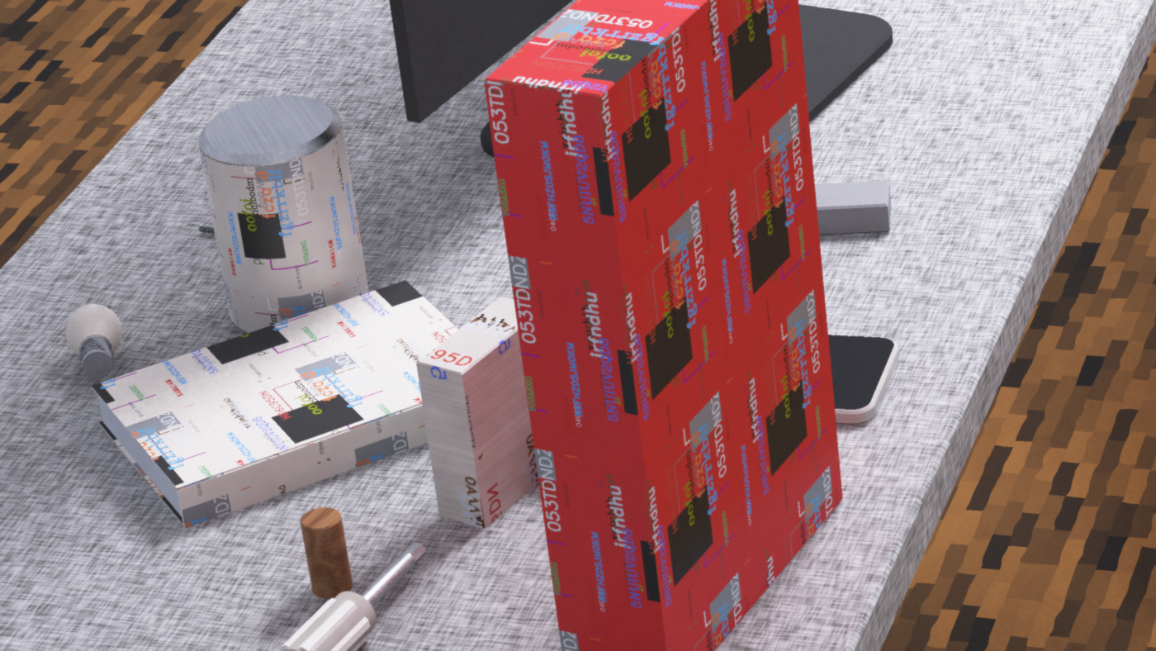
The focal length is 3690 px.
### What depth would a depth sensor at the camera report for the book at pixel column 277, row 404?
182 centimetres

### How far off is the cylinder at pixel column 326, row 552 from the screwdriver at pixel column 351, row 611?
5 centimetres

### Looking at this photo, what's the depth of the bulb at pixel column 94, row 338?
190 centimetres

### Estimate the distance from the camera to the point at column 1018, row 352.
363 centimetres

